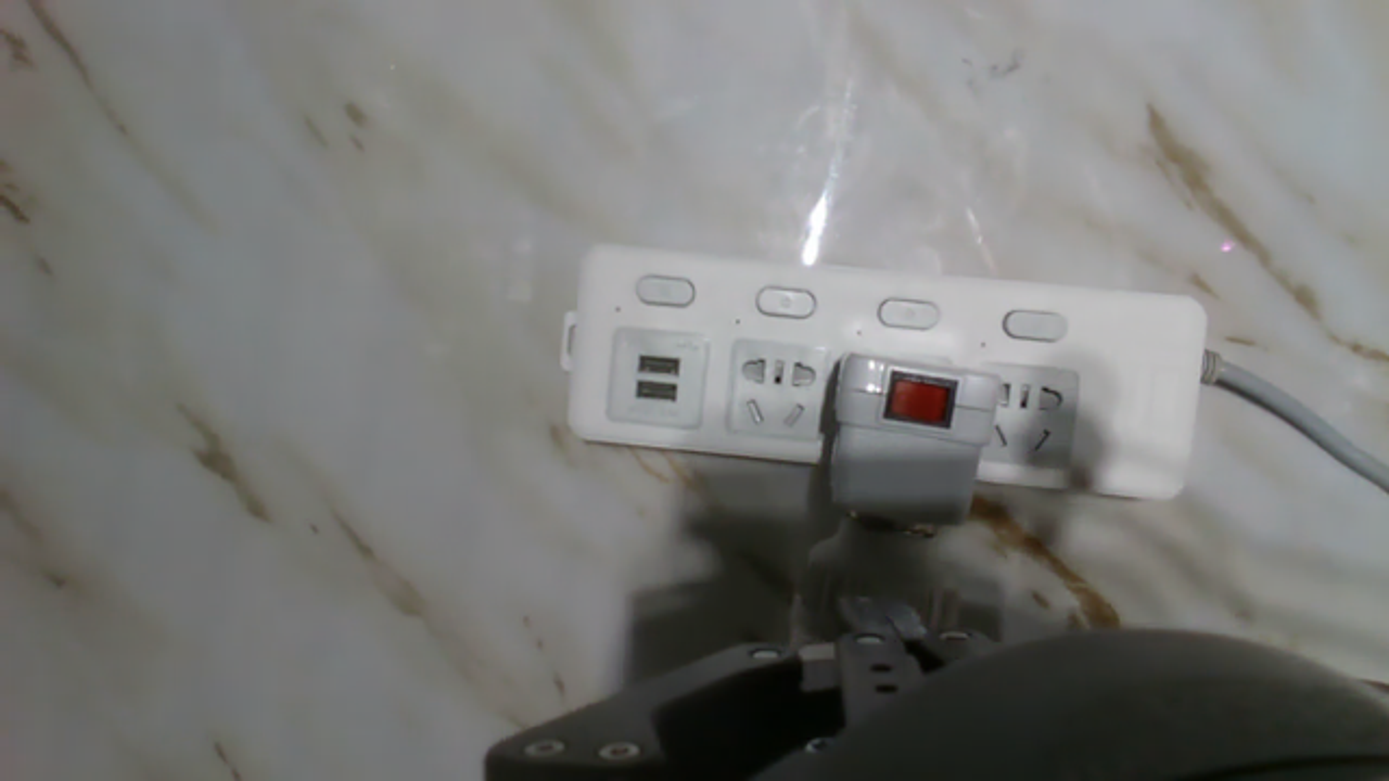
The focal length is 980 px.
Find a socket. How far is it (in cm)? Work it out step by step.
Location: (778, 369)
Edge pixels: (772, 434), (782, 344)
Size in the image = sqrt((782 - 772)**2 + (434 - 344)**2) = 91 px
Real size ~ 3.1 cm
Depth = focal length * real size / size in the image = 980 * 3.1 / 91 = 33.4 cm
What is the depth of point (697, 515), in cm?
37.0
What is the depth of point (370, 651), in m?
0.378
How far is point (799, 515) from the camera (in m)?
0.368
